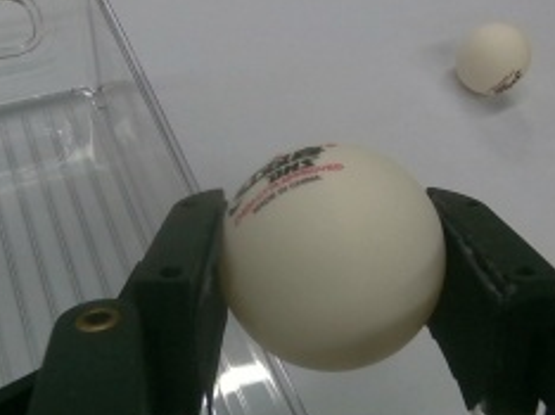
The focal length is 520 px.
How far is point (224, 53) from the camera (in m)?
0.29
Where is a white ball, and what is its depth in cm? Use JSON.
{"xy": [333, 264], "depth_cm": 6.8}
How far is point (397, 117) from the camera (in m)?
0.28
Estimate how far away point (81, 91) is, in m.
0.26
